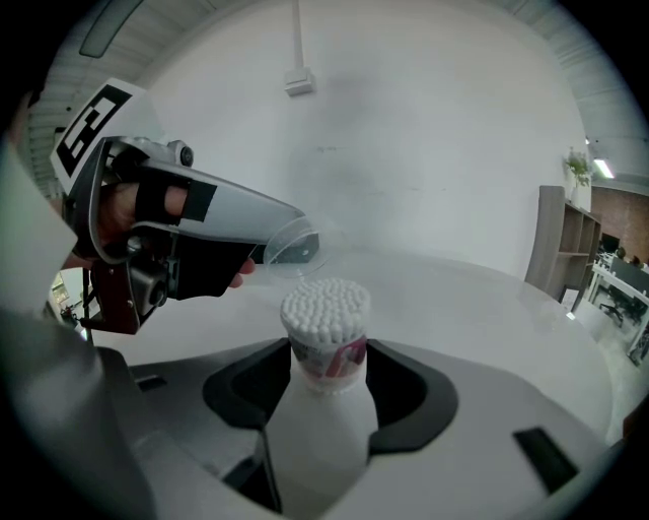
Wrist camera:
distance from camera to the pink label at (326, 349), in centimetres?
7.4 cm.
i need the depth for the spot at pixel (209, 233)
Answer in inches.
2.6 in.
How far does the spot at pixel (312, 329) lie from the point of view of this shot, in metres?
0.071 m.
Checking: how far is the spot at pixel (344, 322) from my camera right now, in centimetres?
7.4 cm.
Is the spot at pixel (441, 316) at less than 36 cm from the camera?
Yes.
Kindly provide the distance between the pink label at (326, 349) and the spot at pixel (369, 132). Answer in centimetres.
53.4 cm.
